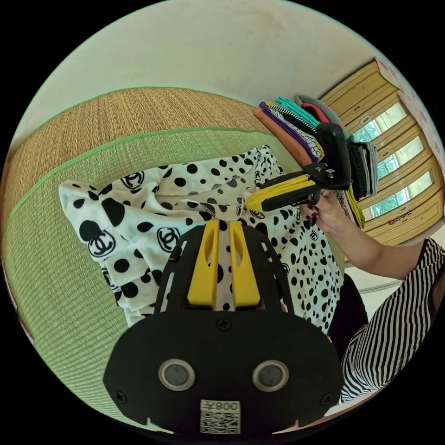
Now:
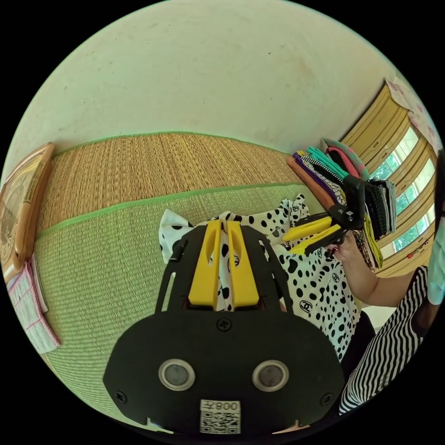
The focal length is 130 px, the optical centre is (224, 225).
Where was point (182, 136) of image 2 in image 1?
[122, 93]
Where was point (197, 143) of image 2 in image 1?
[138, 95]
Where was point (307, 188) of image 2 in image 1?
[276, 138]
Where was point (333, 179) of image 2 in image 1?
[307, 129]
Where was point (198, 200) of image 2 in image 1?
[123, 147]
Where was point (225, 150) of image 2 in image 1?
[172, 98]
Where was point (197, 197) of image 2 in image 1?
[122, 144]
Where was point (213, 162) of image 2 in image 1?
[153, 109]
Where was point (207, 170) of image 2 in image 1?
[143, 117]
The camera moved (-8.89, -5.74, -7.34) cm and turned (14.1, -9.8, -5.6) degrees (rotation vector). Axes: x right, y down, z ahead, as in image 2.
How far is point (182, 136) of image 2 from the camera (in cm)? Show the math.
Match in image 1: (122, 93)
Lens distortion: too large to triangulate
Depth: about 44.4 cm
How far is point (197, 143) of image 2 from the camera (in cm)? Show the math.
Match in image 1: (138, 95)
Lens distortion: too large to triangulate
Depth: about 46.1 cm
